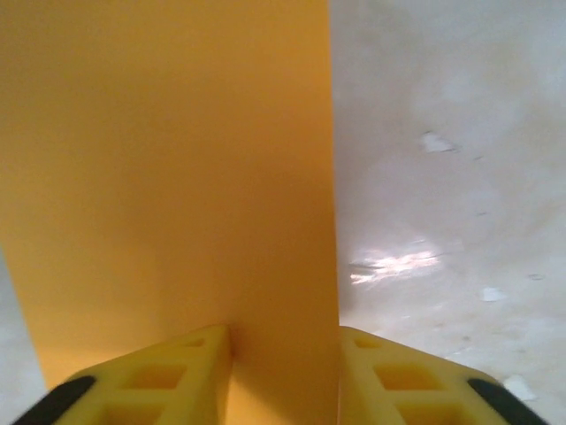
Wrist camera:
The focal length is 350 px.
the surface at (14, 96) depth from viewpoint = 3.5 inches
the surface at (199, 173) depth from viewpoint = 3.7 inches
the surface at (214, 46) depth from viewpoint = 3.4 inches
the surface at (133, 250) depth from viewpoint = 3.9 inches
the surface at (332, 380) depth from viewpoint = 3.7 inches
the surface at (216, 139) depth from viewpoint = 3.7 inches
